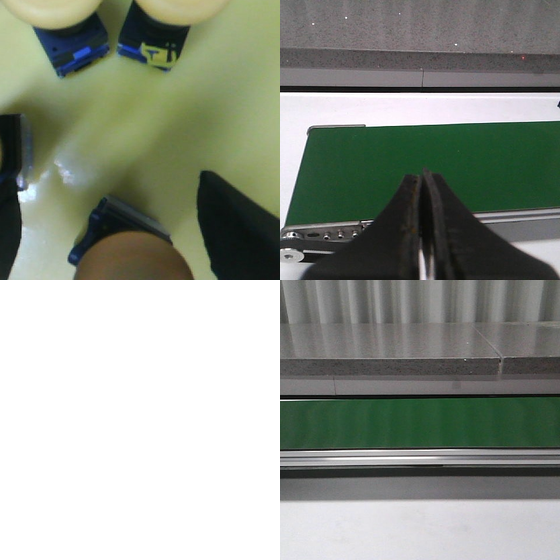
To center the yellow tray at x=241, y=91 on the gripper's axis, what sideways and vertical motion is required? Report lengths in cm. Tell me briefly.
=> About 7.1 cm right and 1.7 cm up.
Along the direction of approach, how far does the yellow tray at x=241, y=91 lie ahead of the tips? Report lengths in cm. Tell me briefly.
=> 7.7 cm ahead.
